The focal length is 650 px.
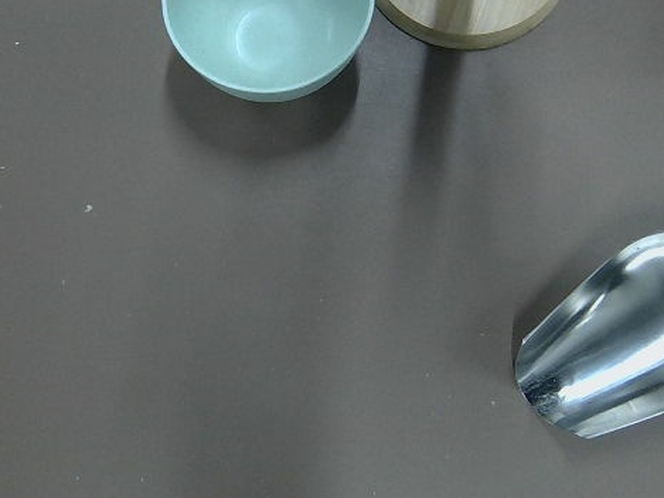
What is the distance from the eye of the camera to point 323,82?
41.2 cm

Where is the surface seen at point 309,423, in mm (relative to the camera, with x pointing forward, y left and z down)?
(414, 14, 111)

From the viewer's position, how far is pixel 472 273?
433 mm

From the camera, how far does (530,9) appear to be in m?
0.46

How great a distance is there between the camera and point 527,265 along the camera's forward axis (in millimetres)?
434

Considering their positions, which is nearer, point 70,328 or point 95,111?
point 70,328

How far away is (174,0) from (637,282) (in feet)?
1.11

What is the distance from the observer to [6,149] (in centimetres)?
45.1

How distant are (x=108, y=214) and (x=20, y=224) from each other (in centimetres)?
6.0

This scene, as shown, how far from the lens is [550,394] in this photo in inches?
15.98

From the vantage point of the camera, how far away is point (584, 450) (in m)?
0.41

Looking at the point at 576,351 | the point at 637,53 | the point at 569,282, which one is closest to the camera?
the point at 576,351

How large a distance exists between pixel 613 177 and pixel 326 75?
0.678ft

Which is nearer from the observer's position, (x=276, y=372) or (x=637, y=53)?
(x=276, y=372)

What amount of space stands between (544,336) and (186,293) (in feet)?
0.75

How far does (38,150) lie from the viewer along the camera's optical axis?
0.45 m

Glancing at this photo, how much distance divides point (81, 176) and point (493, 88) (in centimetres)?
29.2

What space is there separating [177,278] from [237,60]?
155 mm

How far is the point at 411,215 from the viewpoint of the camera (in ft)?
1.45

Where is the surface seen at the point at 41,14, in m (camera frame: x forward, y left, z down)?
(0.472, 0.213, -0.172)

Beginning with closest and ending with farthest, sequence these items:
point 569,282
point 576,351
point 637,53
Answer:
1. point 576,351
2. point 569,282
3. point 637,53

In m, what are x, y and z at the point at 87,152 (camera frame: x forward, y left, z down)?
(0.450, 0.171, -0.068)

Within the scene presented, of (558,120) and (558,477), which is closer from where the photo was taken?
(558,477)
